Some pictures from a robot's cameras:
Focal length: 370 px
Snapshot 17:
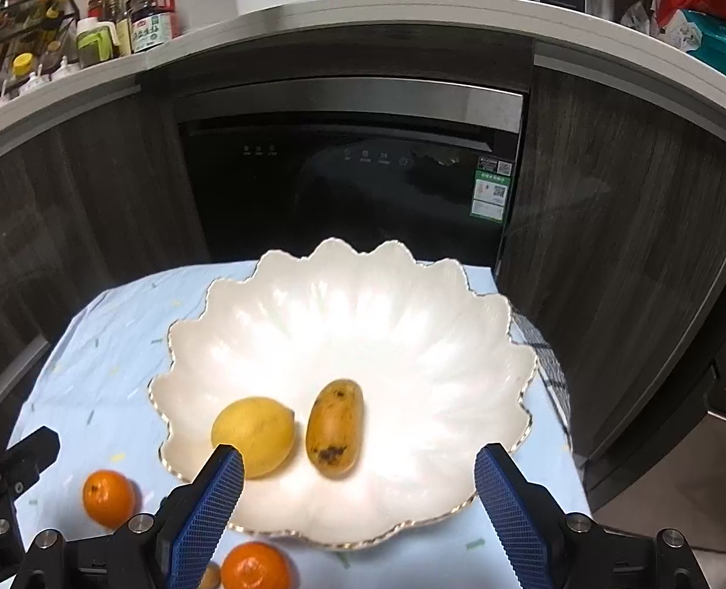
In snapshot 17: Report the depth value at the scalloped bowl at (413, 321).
340 millimeters
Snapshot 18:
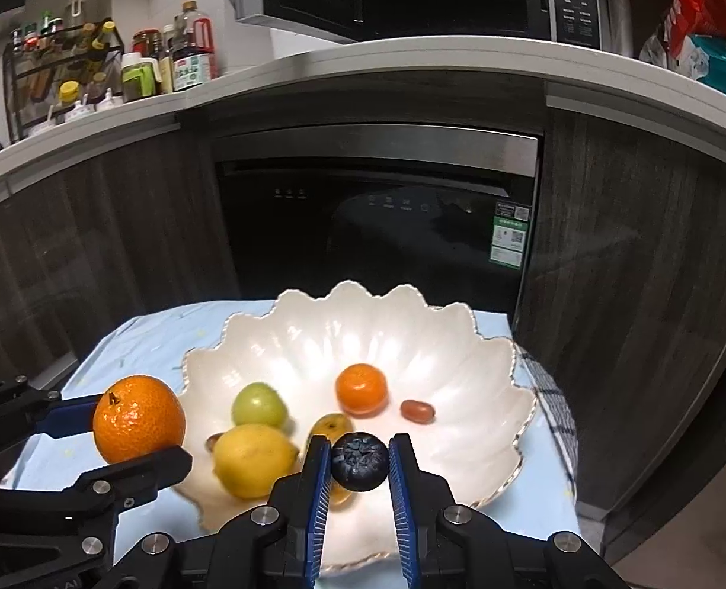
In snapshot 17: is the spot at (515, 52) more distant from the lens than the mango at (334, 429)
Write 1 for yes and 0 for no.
1
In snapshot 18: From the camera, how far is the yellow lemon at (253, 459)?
216 millimeters
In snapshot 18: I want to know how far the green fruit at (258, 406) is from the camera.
265 millimeters
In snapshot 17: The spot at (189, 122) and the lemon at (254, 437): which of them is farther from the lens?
The spot at (189, 122)
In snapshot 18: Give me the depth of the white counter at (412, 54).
361 millimeters
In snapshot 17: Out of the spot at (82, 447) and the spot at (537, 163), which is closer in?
The spot at (82, 447)
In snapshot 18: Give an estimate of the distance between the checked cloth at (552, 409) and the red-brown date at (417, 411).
137 millimeters
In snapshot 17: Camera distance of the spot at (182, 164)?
634 millimeters
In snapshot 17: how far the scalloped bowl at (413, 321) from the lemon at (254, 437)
185 millimeters
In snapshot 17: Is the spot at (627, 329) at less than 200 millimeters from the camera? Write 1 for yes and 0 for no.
0
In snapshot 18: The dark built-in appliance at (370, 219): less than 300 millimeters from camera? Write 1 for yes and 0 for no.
0
